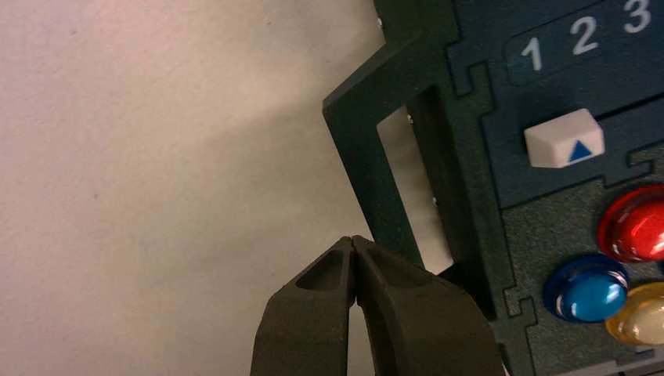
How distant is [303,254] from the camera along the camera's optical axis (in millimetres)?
240

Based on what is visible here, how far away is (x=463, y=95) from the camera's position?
105 mm

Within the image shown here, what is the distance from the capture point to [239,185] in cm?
21.7

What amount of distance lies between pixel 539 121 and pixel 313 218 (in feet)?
0.492

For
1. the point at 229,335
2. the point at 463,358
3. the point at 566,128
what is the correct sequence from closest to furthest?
the point at 463,358 < the point at 566,128 < the point at 229,335

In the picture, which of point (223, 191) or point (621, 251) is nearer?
point (621, 251)

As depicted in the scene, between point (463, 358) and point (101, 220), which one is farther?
point (101, 220)

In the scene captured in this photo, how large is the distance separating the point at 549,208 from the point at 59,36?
0.249 metres

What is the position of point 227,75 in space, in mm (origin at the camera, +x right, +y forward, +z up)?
(-58, 191, 65)

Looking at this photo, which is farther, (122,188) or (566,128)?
(122,188)

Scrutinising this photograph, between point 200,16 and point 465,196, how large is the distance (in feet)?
0.530

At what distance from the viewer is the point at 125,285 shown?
24.6 cm

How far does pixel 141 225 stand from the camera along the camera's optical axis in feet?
0.742

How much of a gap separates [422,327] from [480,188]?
0.064m

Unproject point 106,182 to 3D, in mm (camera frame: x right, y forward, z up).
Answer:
(-143, 214, 5)

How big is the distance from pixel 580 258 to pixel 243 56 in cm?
18.6

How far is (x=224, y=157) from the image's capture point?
0.687ft

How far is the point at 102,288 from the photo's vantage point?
247 mm

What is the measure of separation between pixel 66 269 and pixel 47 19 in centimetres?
16.4

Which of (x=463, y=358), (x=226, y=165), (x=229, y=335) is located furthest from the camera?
(x=229, y=335)

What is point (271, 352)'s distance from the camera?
69mm

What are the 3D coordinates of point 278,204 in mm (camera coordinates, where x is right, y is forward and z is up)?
(-35, 223, -9)

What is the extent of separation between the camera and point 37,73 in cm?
18.7
